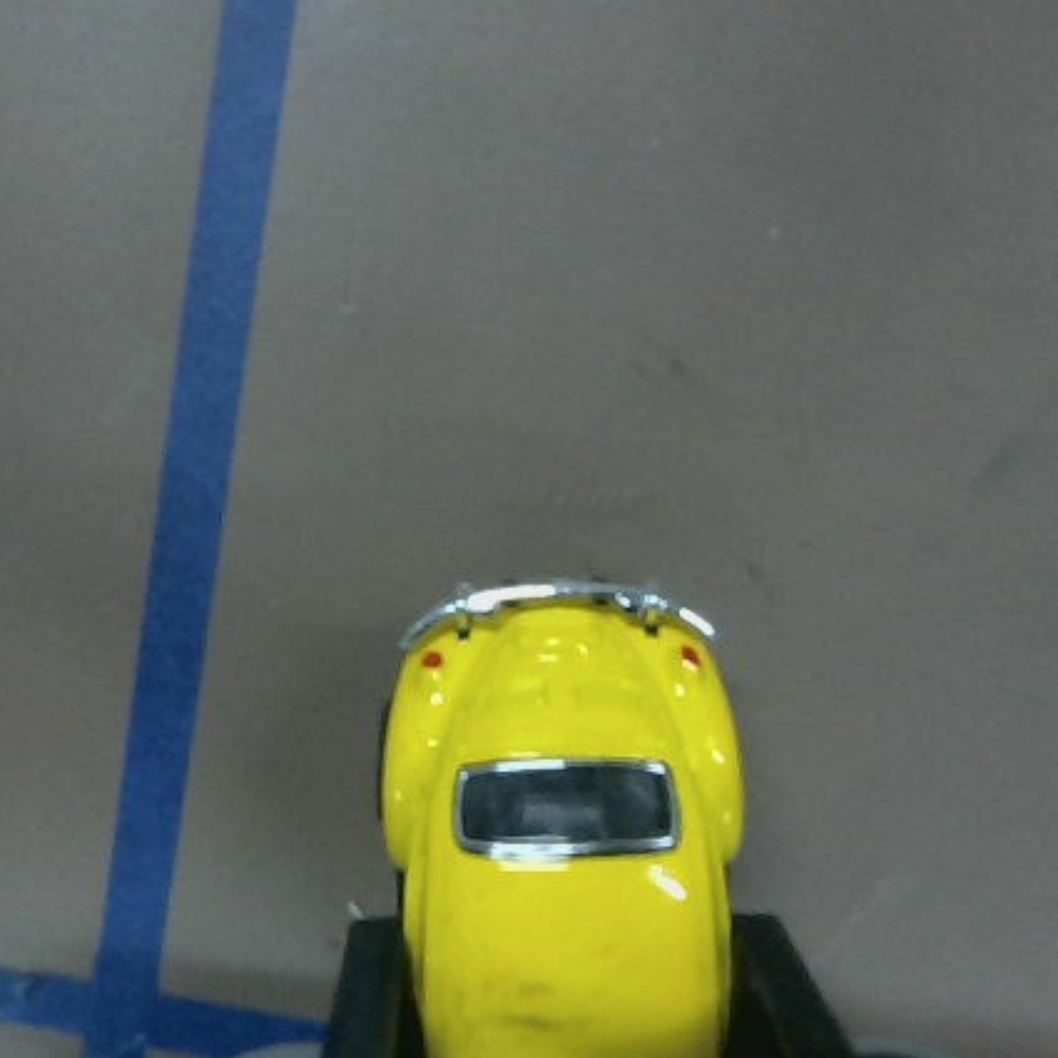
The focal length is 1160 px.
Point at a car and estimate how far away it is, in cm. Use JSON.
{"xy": [558, 767], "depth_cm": 13.4}
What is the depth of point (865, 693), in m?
0.17
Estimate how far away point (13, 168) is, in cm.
16.5
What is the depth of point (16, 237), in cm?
16.6
